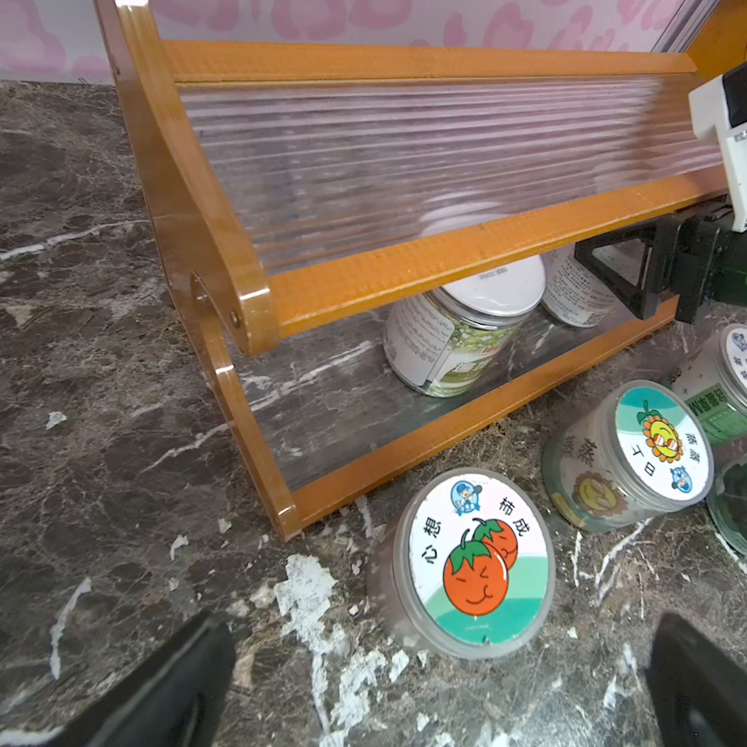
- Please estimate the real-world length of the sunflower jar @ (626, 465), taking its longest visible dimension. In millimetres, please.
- About 115 mm
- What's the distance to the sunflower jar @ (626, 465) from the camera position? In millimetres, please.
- About 274 mm
